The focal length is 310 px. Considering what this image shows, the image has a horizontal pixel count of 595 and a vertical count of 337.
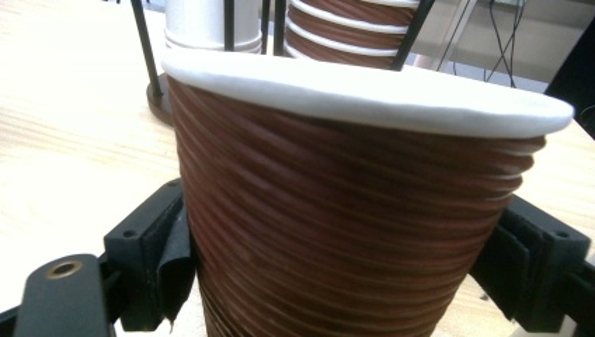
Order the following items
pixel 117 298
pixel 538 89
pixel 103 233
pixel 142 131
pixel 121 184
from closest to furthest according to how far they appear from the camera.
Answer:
pixel 117 298 < pixel 103 233 < pixel 121 184 < pixel 142 131 < pixel 538 89

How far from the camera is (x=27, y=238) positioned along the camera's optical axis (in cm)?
15.4

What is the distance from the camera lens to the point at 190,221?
2.70 inches

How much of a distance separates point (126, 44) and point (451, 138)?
40.1 cm

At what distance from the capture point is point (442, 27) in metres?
1.371

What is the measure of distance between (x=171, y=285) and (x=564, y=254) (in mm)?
84

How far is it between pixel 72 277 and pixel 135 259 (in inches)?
0.41

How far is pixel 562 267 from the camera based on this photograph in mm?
64

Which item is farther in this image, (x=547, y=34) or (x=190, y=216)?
(x=547, y=34)

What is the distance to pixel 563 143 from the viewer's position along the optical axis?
29.8cm

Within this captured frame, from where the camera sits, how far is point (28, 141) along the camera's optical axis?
0.208m

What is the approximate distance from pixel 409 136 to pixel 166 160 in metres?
0.198

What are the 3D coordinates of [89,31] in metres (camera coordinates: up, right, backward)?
(0.164, -0.249, -0.363)

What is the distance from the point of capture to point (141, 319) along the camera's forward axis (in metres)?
0.066

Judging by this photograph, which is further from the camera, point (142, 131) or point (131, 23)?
point (131, 23)

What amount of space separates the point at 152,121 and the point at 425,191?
9.49 inches

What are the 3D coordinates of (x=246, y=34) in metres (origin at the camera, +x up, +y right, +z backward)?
(0.099, -0.037, -0.224)

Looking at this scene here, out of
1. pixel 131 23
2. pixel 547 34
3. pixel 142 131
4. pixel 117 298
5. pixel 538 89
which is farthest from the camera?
pixel 538 89

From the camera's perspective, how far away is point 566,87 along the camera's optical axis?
104.1 cm

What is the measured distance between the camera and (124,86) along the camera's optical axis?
0.278m

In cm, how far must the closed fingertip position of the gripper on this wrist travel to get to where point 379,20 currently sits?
10.7

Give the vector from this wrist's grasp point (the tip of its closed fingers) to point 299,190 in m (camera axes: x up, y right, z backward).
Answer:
(0.003, -0.008, 0.064)

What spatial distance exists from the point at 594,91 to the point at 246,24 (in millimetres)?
1313

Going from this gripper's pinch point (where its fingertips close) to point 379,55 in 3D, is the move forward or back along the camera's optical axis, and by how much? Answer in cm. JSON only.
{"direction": "forward", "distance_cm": 6.4}

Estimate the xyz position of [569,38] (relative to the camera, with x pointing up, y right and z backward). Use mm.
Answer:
(544, 1141, -1272)

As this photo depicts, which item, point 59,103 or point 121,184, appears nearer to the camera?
point 121,184

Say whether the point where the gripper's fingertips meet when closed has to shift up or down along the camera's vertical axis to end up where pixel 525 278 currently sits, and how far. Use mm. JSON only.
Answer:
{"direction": "down", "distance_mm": 18}
